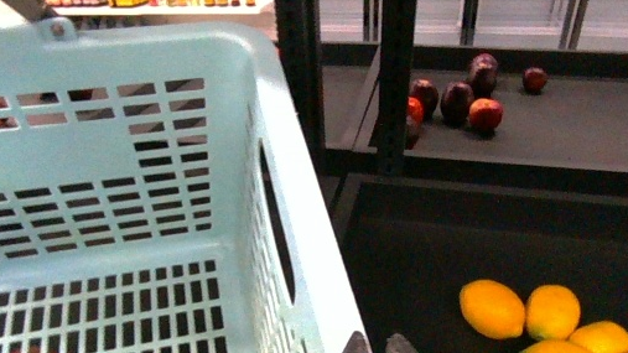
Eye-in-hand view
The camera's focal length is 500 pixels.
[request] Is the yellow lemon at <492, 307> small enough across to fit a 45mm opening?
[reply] no
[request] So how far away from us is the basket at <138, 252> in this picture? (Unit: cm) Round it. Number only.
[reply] 42
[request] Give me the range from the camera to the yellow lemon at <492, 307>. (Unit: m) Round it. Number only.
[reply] 0.62
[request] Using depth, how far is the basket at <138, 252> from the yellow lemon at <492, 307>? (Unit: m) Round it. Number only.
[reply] 0.43
